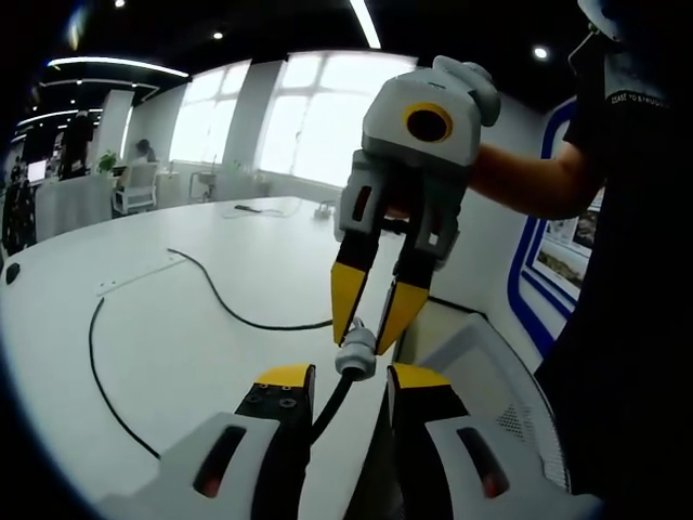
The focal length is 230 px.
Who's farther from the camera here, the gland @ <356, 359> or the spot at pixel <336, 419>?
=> the spot at pixel <336, 419>
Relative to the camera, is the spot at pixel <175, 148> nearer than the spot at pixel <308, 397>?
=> no
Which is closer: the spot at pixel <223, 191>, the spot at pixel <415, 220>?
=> the spot at pixel <415, 220>
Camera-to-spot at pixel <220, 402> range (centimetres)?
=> around 22.2 cm
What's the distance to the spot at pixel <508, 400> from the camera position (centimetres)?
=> around 17.6 cm
